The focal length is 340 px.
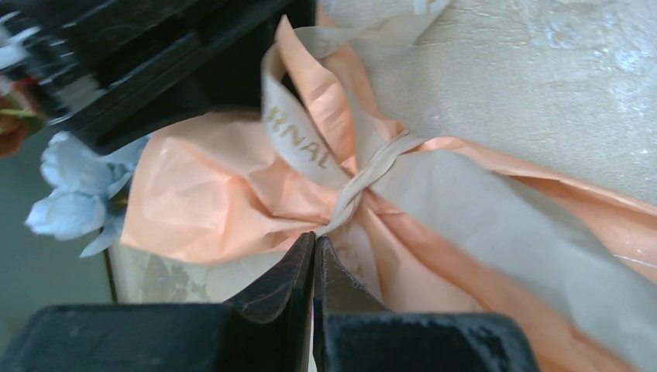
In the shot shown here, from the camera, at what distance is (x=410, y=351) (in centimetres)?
3.1

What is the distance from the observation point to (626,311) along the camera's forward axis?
13.6 cm

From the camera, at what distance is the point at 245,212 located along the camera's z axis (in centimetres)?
17.2

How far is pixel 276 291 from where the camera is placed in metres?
0.084

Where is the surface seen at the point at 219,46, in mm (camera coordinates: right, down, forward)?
(-39, -49, 115)

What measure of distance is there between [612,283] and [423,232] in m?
0.078

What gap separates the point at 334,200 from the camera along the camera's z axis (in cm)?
16.4

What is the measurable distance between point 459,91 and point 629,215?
9.7 cm

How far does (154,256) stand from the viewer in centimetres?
27.7

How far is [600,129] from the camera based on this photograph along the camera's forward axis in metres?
0.159

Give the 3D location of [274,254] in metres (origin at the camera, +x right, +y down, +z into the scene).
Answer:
(-0.040, 0.046, 0.230)

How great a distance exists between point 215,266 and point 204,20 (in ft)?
0.609

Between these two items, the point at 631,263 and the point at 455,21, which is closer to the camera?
the point at 631,263

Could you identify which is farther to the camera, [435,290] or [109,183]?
[109,183]

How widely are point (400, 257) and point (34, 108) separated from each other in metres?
0.144

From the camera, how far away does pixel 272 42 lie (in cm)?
14.3

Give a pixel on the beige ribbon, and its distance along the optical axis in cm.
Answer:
[364,174], 15.0 cm

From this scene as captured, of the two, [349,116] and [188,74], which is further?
[349,116]
